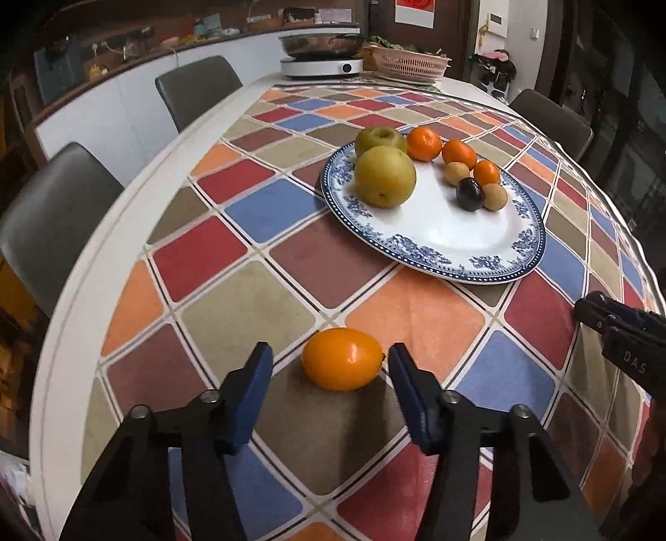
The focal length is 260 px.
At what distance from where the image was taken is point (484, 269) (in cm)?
15.1

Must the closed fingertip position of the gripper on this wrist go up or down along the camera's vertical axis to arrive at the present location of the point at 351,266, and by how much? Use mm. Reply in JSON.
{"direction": "up", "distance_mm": 46}

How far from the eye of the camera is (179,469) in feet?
0.310

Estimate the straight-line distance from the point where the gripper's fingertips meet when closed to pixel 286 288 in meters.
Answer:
0.052

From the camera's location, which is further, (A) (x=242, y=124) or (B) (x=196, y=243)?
(A) (x=242, y=124)

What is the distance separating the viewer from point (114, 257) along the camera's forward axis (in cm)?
18.4

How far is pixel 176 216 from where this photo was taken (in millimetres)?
209

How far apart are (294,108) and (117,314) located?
0.414 metres

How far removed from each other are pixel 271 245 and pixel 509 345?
17.9cm

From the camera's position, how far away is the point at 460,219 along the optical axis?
19.3 centimetres

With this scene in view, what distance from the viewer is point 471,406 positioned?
6.7 centimetres

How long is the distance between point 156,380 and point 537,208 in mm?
353

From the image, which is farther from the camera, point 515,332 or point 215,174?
point 215,174

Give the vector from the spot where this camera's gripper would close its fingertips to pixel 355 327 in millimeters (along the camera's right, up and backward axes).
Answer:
(15, 9, -14)

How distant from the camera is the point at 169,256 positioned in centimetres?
18.0

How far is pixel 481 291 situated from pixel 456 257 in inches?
1.18

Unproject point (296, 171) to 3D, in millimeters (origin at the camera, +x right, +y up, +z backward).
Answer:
(-34, 113, -240)

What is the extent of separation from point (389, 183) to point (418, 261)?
2.38 inches

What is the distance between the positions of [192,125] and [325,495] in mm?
563

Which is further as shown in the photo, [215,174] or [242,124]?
[242,124]

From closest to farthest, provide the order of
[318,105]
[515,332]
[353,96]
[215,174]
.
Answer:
[515,332]
[215,174]
[318,105]
[353,96]

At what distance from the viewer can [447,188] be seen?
0.218 m

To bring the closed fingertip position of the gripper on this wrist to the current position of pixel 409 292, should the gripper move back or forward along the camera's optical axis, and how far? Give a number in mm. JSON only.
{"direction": "forward", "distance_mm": 27}

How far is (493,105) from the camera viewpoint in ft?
1.728

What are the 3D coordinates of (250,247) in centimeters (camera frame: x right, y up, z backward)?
(-5.9, 2.6, -18.2)

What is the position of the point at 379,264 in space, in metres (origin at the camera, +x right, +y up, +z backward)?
(0.033, 0.012, -0.170)

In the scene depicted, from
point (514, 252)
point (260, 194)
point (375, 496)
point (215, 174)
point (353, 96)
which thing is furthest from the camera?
point (353, 96)
